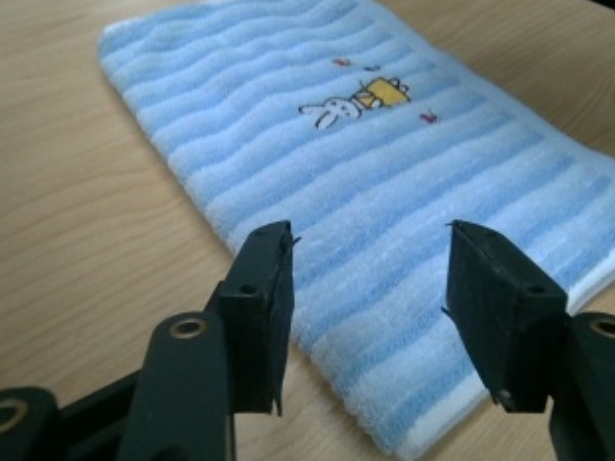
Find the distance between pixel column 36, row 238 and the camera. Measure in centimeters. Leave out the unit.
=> 17.8
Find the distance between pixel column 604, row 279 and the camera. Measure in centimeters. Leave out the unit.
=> 16.1
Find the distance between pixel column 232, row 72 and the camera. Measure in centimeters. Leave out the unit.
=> 22.5
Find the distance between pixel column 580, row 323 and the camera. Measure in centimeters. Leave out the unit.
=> 6.5
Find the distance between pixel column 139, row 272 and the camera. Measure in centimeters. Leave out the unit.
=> 16.9
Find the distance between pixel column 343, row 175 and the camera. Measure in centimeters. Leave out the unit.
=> 18.3
